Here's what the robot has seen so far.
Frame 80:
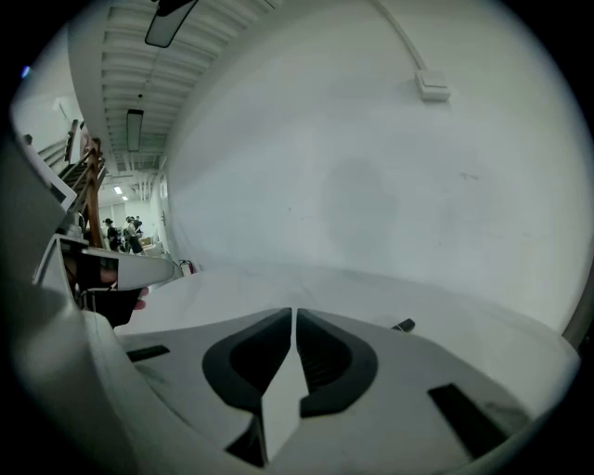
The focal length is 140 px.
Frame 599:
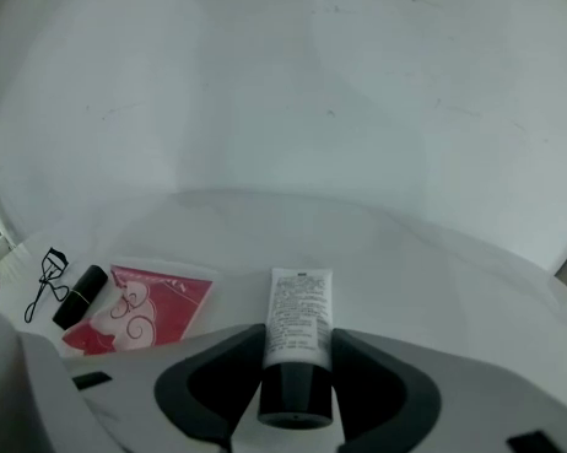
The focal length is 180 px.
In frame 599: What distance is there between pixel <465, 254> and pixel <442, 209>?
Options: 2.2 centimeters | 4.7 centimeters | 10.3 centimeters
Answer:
10.3 centimeters
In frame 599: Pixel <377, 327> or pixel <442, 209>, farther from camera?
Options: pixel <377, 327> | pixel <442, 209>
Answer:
pixel <442, 209>
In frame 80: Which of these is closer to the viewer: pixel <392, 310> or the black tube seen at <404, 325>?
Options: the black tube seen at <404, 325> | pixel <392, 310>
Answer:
the black tube seen at <404, 325>
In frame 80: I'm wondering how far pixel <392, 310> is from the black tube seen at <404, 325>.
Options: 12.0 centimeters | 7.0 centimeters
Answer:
7.0 centimeters
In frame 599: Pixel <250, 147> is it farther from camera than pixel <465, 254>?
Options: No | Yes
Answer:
Yes
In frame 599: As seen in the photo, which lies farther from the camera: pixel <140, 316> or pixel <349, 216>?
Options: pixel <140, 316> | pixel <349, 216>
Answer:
pixel <349, 216>
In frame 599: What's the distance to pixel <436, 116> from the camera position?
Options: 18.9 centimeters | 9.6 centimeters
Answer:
18.9 centimeters
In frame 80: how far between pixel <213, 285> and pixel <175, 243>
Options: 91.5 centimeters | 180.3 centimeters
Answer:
180.3 centimeters
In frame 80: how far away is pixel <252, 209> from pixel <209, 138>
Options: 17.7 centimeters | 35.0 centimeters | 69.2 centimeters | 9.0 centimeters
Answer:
69.2 centimeters
